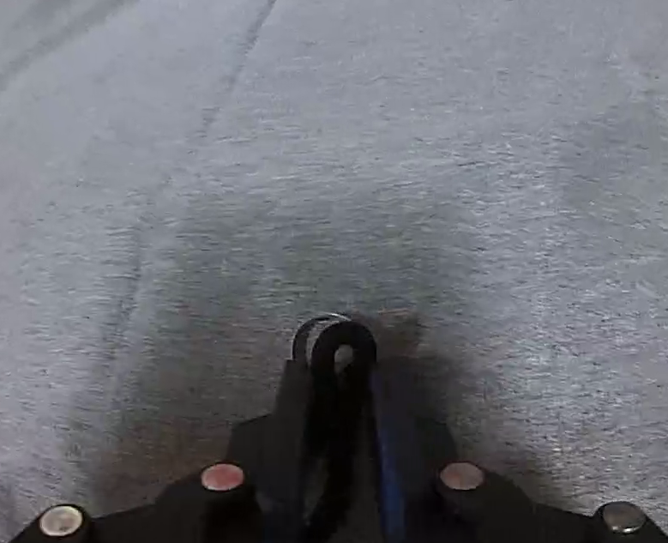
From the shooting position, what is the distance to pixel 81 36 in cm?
32.6

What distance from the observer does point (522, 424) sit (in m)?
0.11

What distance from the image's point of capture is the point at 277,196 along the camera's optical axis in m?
0.17

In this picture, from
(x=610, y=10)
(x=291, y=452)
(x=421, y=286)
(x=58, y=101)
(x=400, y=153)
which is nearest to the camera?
(x=291, y=452)

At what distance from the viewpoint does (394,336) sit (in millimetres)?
135

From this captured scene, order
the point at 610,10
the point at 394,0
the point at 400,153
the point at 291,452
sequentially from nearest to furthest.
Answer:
1. the point at 291,452
2. the point at 400,153
3. the point at 610,10
4. the point at 394,0

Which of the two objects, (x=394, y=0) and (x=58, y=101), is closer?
(x=394, y=0)

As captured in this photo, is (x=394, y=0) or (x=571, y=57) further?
(x=394, y=0)

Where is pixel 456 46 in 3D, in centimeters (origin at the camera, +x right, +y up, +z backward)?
(5.1, 9.3, -20.2)

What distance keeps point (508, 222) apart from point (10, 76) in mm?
368

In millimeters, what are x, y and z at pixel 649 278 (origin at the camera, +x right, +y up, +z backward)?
(86, -3, -126)

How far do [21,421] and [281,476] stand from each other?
11.2 centimetres

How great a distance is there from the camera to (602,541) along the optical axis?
0.217 feet

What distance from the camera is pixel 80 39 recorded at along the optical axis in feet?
1.06

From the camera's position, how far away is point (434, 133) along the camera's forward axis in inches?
6.85

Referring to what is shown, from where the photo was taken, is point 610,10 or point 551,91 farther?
point 610,10

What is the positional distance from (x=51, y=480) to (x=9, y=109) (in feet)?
0.87

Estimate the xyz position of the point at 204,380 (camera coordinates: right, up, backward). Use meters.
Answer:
(-0.035, -0.030, -0.140)

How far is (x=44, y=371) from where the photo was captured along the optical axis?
155 millimetres

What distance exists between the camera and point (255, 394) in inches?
5.27

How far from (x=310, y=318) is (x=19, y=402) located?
10.4 cm

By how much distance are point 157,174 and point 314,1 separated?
0.443ft

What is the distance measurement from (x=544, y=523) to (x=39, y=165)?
256mm
